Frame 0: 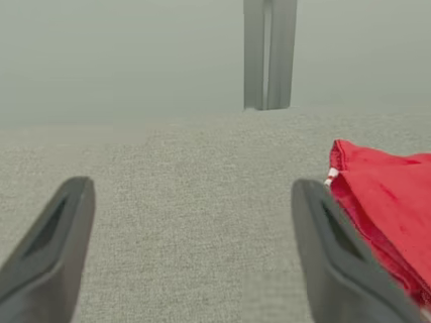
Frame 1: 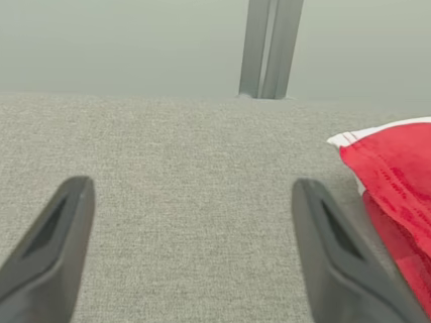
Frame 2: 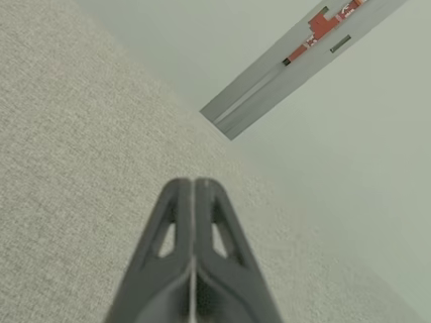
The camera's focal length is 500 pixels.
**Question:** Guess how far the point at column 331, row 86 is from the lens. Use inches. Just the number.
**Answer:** 31.6

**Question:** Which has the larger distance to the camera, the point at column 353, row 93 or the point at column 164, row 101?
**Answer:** point at column 353, row 93

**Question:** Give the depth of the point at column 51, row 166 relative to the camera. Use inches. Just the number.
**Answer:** 10.7

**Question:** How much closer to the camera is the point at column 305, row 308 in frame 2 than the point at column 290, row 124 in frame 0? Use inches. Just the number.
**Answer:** 3.0

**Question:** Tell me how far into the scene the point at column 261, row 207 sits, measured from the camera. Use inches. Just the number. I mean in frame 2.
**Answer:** 17.8

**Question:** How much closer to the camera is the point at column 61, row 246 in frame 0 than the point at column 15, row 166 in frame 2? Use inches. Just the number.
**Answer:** 6.7

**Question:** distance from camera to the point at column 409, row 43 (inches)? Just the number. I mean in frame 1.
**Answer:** 31.2

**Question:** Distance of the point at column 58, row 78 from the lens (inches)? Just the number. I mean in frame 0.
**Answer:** 30.4

